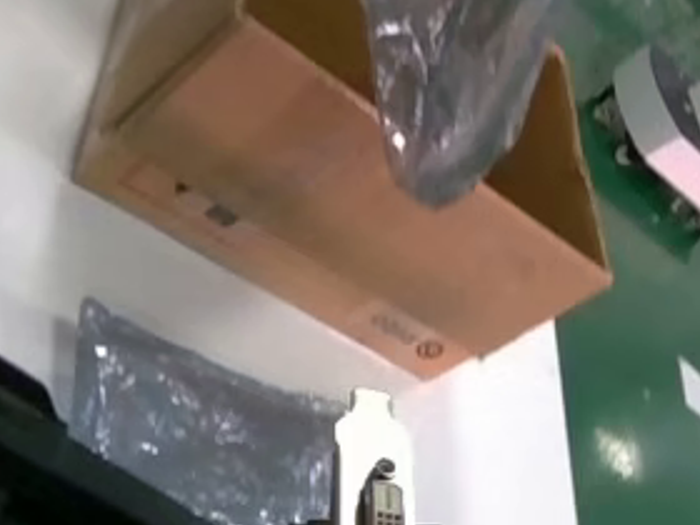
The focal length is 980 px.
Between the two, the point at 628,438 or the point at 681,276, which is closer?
the point at 628,438

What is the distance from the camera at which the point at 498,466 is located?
2.452 feet

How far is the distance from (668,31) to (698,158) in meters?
1.98

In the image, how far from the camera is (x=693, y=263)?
3.52 m

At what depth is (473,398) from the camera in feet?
2.51

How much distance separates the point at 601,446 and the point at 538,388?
166.8 centimetres

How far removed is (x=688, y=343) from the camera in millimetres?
3132

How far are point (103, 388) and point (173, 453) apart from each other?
0.161 ft

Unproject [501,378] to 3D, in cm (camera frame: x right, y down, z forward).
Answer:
(12.2, 9.3, 80.6)

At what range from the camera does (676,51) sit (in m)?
4.84

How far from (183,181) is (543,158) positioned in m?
0.30

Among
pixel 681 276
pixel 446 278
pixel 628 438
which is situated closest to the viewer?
pixel 446 278

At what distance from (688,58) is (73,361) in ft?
16.12

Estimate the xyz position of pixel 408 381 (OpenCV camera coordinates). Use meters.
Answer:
(0.042, 0.085, 0.723)

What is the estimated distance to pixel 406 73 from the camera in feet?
1.21

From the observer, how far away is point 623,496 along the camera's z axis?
237.2cm

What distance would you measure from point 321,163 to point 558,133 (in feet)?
0.83

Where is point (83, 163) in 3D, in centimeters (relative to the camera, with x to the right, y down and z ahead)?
(-15.8, -5.9, 57.3)

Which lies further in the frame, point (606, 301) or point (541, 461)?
point (606, 301)

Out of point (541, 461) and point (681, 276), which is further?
point (681, 276)

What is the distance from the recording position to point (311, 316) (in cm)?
67.7

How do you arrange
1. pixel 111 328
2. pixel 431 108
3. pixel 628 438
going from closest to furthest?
pixel 431 108, pixel 111 328, pixel 628 438

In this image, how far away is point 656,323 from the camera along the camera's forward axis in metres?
3.01
